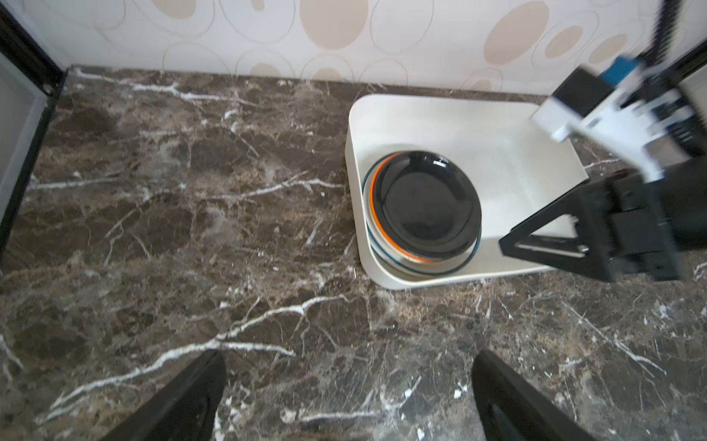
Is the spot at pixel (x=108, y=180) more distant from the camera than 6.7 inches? yes
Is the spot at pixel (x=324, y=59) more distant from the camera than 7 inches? yes
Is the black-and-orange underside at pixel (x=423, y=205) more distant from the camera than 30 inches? no
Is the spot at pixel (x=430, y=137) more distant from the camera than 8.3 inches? yes
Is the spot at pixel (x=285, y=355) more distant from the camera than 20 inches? no
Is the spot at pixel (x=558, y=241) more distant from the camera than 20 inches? no
